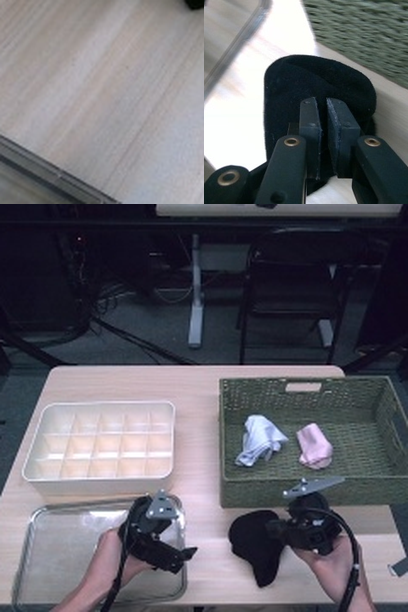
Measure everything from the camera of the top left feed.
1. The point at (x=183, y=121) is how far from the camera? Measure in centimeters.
Approximately 17 cm
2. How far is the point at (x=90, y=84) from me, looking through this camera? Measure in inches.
Approximately 7 in
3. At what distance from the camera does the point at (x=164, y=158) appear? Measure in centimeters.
Approximately 16 cm
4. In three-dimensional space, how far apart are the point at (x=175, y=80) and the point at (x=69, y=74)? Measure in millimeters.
Approximately 43 mm
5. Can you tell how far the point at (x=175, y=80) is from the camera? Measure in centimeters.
Approximately 18 cm
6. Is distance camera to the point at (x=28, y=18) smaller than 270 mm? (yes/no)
Yes
